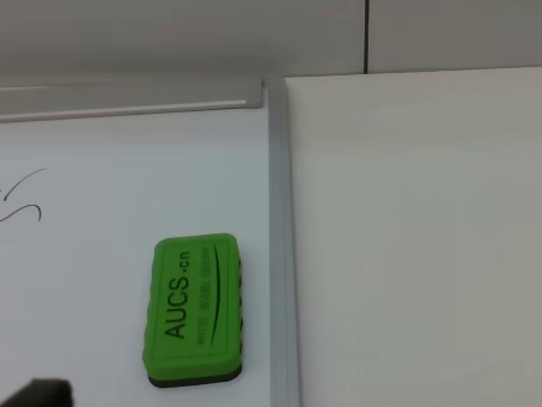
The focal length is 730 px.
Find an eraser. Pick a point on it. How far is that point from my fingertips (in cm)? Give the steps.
Where the fingertips would meet: pixel (321, 406), depth ≈ 12.0 cm
Eraser: pixel (193, 309), depth ≈ 45.4 cm
Forward = object depth − fingertip depth = 45.4 − 12.0 = 33.4 cm
Right of the fingertips ≈ -7.3 cm
Down from the fingertips ≈ 2.3 cm
Distance = √(forward² + right² + down²) = √(33.4² + (-7.3)² + 2.3²) = 34.3 cm
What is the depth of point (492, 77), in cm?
66.6
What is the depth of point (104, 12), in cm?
63.8
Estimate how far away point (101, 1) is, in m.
0.630
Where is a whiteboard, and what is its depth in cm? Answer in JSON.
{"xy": [40, 319], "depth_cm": 48.6}
